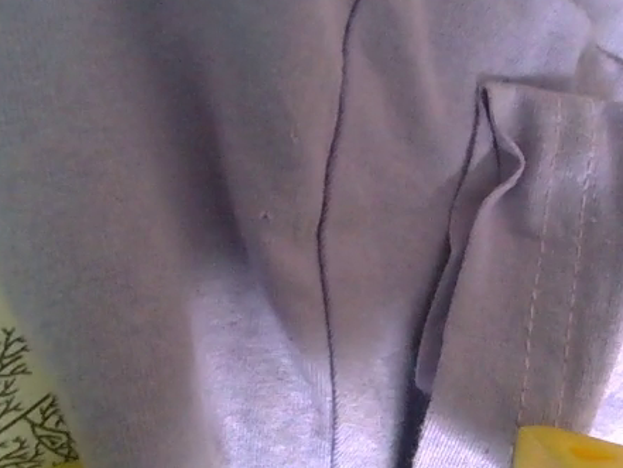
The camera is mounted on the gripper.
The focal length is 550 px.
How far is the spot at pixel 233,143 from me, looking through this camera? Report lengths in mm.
91
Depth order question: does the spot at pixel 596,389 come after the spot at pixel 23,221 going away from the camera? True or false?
true
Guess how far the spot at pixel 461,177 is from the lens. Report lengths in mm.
106
